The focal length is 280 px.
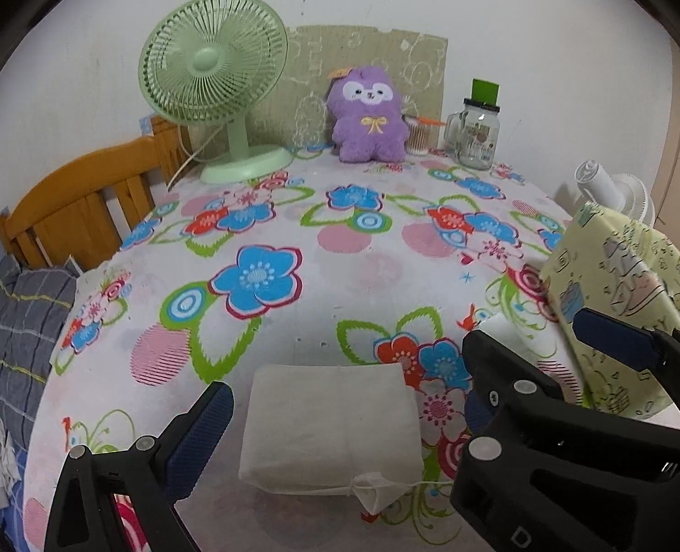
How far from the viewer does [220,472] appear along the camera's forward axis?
11.6cm

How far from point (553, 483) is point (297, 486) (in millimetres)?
109

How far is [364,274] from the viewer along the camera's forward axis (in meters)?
0.238

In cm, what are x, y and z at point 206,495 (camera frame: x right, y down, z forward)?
(-7.4, 11.6, 10.4)

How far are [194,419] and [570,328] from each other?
25.4 centimetres

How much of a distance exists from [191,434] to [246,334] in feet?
0.402

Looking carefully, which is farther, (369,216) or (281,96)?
(281,96)

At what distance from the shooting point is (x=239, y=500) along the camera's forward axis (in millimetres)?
105

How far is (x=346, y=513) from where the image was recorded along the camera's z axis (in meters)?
0.102

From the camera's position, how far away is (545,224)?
32.8 cm

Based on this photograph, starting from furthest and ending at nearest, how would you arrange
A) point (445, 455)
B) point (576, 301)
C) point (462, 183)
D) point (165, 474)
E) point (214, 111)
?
1. point (462, 183)
2. point (214, 111)
3. point (576, 301)
4. point (445, 455)
5. point (165, 474)

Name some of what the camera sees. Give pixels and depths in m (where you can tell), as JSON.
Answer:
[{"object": "flowered tablecloth", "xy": [345, 269], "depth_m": 0.243}, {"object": "green fan", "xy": [212, 59]}, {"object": "purple plush toy", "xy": [367, 118], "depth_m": 0.434}, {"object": "glass jar mug", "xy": [477, 127]}, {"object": "folded white cloth", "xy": [331, 424], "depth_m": 0.120}, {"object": "wooden headboard", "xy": [80, 200]}]

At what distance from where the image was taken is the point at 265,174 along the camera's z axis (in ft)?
1.447

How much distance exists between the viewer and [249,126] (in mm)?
532

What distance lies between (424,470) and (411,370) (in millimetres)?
66

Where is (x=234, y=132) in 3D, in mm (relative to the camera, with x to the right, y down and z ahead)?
(-186, -259, 427)

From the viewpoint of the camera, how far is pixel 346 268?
0.803 ft

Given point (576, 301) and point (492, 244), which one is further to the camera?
point (492, 244)
